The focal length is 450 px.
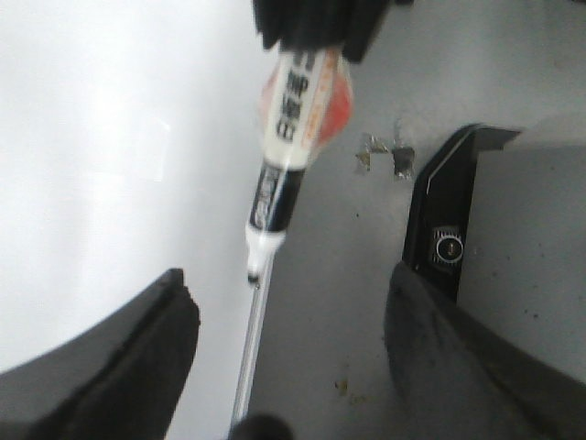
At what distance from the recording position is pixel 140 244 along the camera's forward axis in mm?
319

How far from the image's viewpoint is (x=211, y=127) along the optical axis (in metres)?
0.36

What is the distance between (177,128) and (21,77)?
0.10 meters

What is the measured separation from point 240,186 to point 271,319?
73.6 cm

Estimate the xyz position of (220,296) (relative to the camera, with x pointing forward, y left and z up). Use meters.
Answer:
(0.381, 0.062, -0.082)

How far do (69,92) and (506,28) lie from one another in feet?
3.49

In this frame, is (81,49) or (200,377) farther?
(200,377)

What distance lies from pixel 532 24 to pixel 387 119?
1.299 ft

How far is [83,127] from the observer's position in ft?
0.92

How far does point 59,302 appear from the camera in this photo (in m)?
0.28

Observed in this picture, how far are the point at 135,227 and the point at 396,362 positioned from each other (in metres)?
0.25

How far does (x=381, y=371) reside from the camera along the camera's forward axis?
3.389 ft

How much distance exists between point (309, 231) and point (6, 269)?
845 millimetres

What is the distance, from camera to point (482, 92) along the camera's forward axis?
3.460 ft

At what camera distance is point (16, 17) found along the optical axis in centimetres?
24.6

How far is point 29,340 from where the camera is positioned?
0.884 feet

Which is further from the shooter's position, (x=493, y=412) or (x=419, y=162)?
(x=419, y=162)

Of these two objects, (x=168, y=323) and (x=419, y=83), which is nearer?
(x=168, y=323)

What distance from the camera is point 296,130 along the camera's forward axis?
0.14 metres

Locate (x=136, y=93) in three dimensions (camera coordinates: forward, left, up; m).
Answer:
(0.304, 0.106, 0.072)

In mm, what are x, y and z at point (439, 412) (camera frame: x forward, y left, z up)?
(87, -28, -41)

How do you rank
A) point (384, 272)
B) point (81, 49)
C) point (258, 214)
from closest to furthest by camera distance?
point (258, 214) < point (81, 49) < point (384, 272)

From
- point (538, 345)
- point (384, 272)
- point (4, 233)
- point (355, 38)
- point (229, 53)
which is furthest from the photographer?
point (384, 272)
